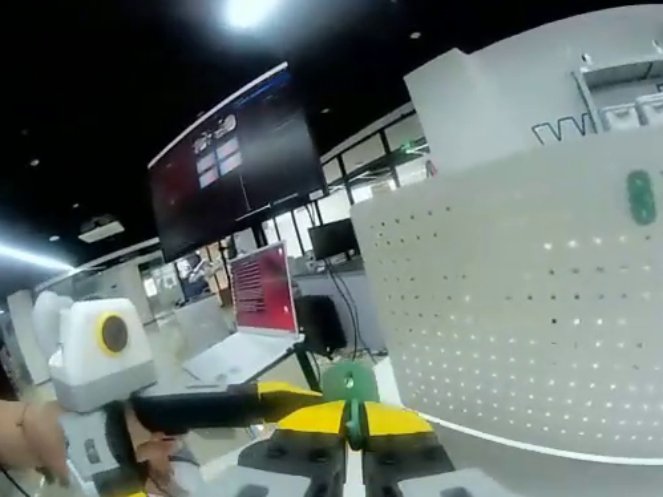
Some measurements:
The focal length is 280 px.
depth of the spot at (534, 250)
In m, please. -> 0.214
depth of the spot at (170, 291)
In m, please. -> 5.055
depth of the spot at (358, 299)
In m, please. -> 2.586
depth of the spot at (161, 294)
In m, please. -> 4.991
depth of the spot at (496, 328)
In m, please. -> 0.265
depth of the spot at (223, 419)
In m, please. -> 0.154
